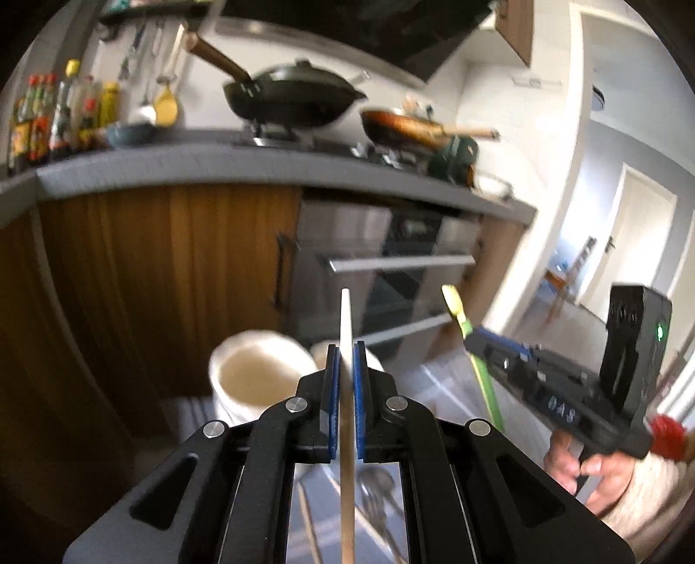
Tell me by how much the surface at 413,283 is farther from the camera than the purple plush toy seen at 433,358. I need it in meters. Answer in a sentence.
This image doesn't seem to have a purple plush toy in it.
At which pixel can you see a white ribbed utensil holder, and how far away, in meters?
256,375, 0.214 meters
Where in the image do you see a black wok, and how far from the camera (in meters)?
295,98, 0.464 meters
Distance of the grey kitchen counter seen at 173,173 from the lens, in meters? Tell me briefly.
Looks like 0.274 meters.
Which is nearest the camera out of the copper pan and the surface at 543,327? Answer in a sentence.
It looks like the copper pan is nearer.
